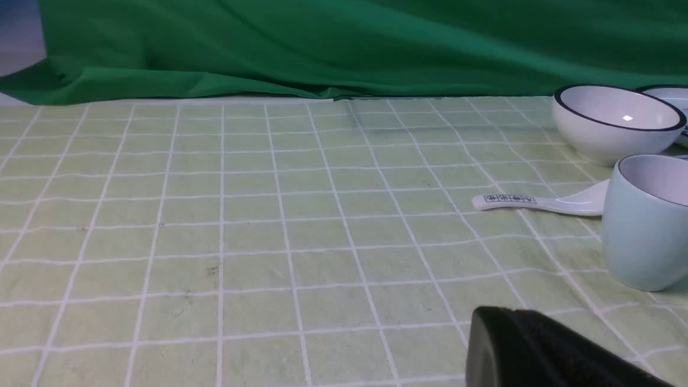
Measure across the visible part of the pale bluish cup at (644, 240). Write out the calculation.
Real size ≈ 9.2 cm
Opposite edges: (644, 154), (644, 290)
Size in pixels = 290 − 154 = 136 px
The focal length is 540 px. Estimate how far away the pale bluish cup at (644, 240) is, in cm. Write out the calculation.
Distance = focal length × real size ÷ size in pixels = 540 × 9.2 ÷ 136 = 36.5 cm
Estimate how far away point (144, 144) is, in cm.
51.4
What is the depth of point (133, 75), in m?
0.586
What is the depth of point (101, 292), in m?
0.339
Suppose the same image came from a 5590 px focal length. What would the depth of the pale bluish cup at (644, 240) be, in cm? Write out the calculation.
Distance = focal length × real size ÷ size in pixels = 5590 × 9.2 ÷ 136 = 378.1 cm
